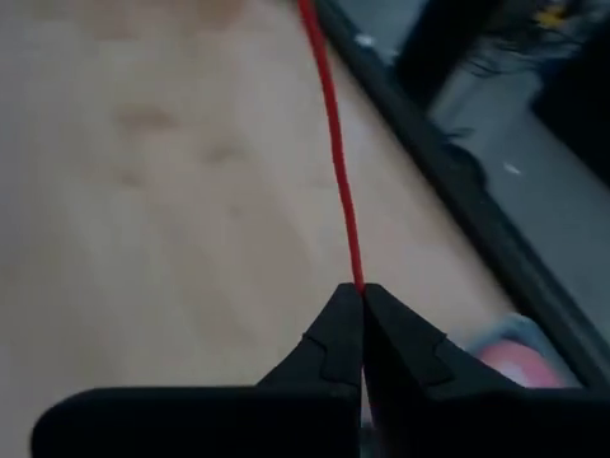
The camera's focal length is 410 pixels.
### Given pixel (139, 167) and pixel (609, 298), return the one closer to the camera.
pixel (139, 167)

### How much further from the lens than pixel (231, 279) is pixel (534, 96)?
156.9cm

### Pixel (203, 87) is how far from the camera?
33.5cm

### quick check: pixel (421, 372) or pixel (45, 73) closer to cam?
pixel (421, 372)

